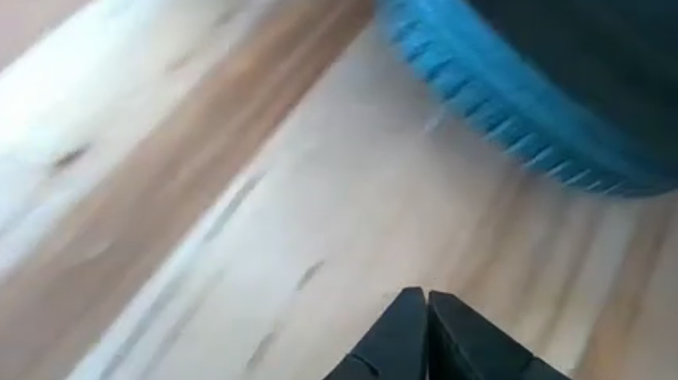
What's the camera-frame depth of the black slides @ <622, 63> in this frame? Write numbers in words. four inches
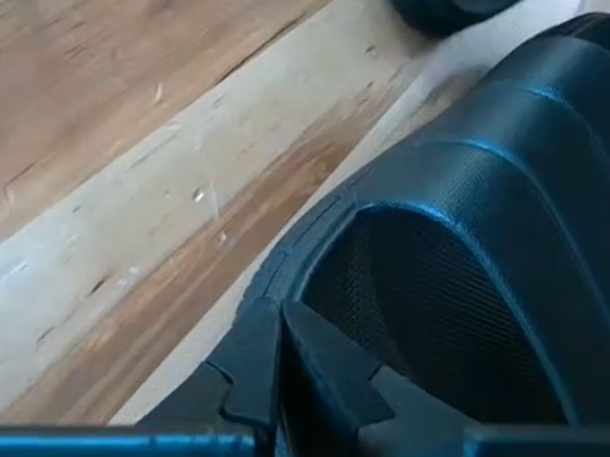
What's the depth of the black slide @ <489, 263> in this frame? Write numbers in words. five inches
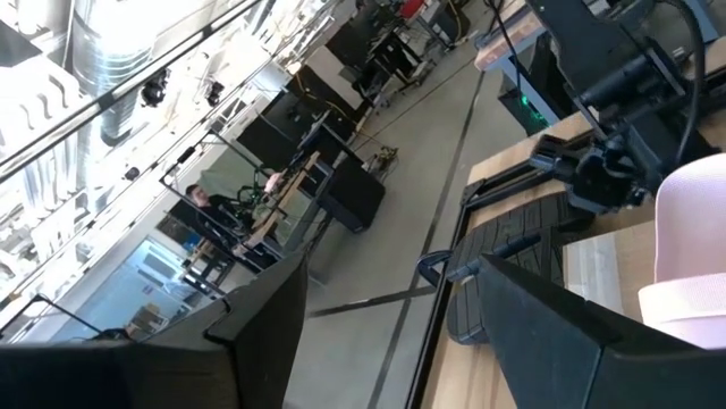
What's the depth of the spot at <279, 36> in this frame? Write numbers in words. one hundred eighty-three inches
